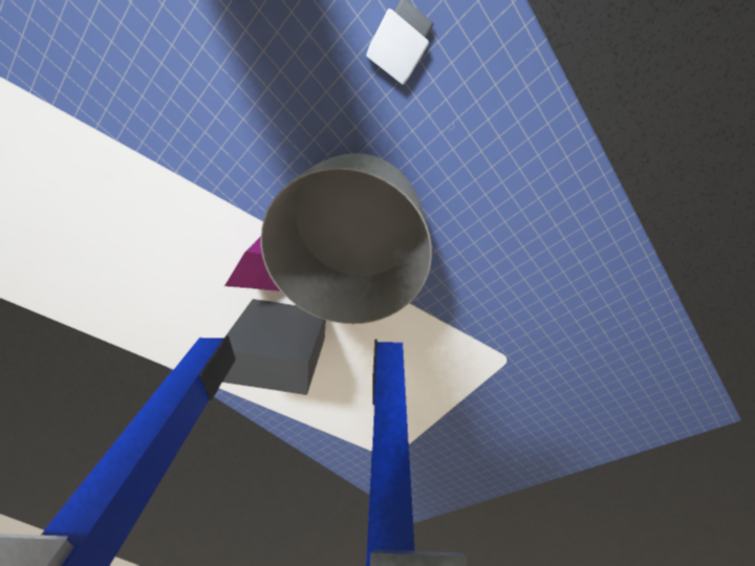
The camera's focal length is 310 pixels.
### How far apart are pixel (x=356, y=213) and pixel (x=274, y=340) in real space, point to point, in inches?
Approximately 5.5 inches

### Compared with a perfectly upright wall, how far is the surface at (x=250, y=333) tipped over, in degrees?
Approximately 0 deg

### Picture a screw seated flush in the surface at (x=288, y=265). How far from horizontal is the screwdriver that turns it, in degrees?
Approximately 1 deg

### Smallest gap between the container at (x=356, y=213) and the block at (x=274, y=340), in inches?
Approximately 2.1 inches

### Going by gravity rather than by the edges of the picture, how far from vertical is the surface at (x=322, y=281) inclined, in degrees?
Approximately 3 deg

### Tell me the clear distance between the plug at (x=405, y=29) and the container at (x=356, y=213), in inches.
Approximately 2.1 inches

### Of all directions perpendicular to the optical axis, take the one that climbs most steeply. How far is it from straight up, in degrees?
Approximately 59 deg

